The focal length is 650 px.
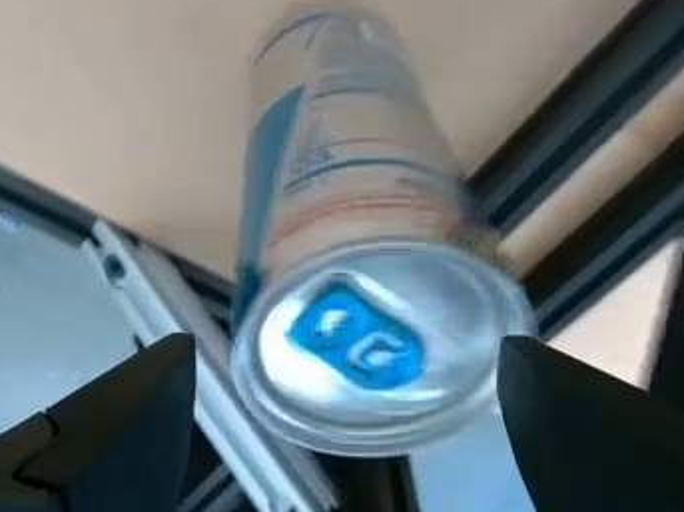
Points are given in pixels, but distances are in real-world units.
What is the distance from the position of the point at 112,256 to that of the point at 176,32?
0.088 metres

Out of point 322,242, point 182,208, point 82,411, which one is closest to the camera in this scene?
point 82,411

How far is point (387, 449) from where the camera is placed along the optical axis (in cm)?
12.8

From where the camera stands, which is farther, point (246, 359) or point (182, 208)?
point (182, 208)

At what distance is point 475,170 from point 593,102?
0.141 feet

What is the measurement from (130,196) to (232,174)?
38 mm

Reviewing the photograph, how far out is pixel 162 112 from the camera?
0.206 m

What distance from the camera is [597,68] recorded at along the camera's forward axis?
0.214 meters

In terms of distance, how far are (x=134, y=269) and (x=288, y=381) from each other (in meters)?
0.132

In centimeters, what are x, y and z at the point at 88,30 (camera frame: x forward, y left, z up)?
(18.7, 7.6, 6.7)

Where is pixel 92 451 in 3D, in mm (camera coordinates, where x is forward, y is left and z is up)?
(64, 25, -20)

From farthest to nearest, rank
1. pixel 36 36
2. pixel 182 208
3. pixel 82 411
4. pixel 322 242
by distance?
pixel 182 208 → pixel 36 36 → pixel 322 242 → pixel 82 411

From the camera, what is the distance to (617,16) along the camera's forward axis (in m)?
0.202

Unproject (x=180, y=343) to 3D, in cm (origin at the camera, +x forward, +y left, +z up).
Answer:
(9.8, 2.5, -1.3)

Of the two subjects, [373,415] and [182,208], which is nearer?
[373,415]

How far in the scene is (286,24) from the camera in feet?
0.627

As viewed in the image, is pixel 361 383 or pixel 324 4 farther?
pixel 324 4

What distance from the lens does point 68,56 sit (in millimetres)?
192

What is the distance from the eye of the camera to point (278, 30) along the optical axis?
0.630 feet

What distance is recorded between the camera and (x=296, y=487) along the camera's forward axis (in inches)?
8.99

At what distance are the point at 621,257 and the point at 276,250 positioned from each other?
0.183 metres

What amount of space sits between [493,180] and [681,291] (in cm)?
9.1

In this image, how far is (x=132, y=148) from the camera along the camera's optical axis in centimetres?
21.2
